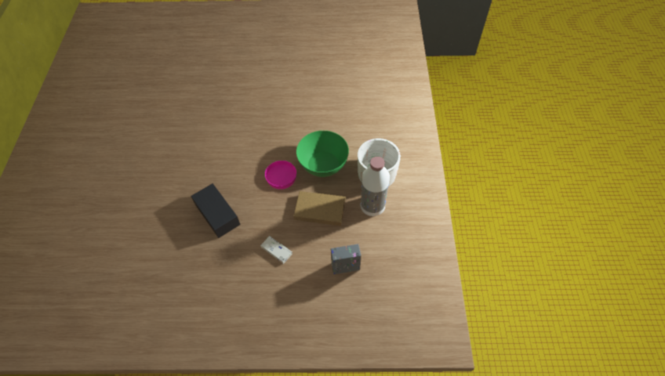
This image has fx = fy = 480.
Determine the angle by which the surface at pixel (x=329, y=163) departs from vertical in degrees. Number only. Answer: 90
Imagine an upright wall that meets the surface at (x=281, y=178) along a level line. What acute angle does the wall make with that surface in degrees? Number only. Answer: 90
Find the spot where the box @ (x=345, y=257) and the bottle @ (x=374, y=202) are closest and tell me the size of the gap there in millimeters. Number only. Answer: 117
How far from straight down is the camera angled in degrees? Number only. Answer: 33
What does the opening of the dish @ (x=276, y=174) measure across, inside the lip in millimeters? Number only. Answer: 77
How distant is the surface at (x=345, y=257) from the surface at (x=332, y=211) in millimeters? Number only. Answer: 160
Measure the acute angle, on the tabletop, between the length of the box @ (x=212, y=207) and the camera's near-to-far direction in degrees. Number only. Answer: 36
